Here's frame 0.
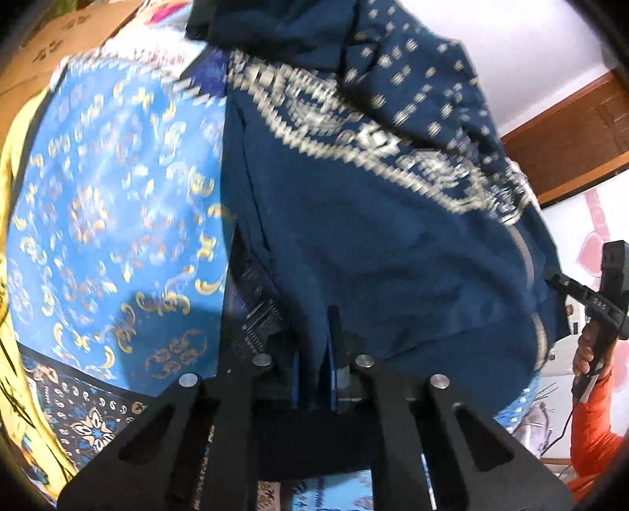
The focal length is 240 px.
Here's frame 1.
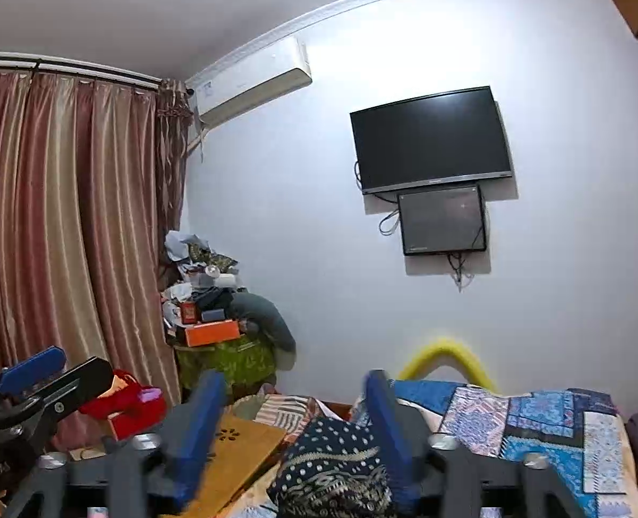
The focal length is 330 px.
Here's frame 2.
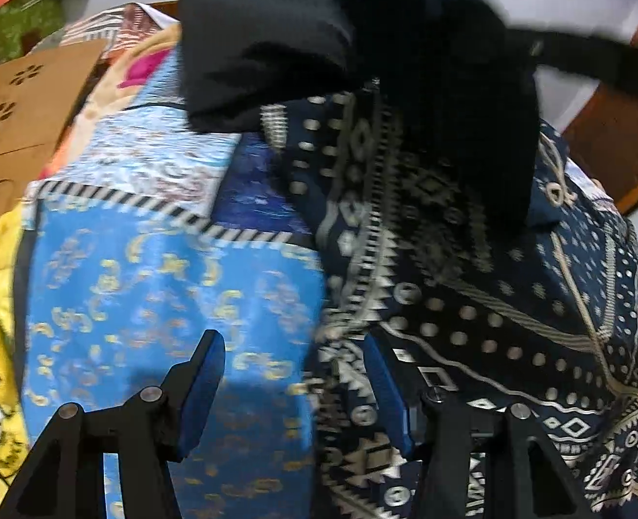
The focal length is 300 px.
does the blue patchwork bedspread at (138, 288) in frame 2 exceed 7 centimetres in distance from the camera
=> Yep.
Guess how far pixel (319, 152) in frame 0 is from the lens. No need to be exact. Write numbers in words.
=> Fifteen centimetres.
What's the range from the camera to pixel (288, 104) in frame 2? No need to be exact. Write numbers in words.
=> Nineteen centimetres.
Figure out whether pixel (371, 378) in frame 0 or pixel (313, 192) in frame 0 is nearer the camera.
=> Pixel (371, 378) in frame 0.
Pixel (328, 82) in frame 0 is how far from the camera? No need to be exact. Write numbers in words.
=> Eighteen centimetres.
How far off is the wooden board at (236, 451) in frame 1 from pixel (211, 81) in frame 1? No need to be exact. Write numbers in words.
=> Two hundred twelve centimetres.
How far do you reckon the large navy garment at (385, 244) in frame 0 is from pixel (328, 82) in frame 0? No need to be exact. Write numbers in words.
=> Sixteen centimetres.
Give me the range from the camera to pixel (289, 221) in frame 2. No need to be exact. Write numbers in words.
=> Eighteen centimetres.
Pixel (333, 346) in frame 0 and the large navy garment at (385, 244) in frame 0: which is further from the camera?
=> The large navy garment at (385, 244) in frame 0.
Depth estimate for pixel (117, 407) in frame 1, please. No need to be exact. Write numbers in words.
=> Ninety-four centimetres.
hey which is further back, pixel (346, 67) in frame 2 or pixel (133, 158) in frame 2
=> Pixel (346, 67) in frame 2.
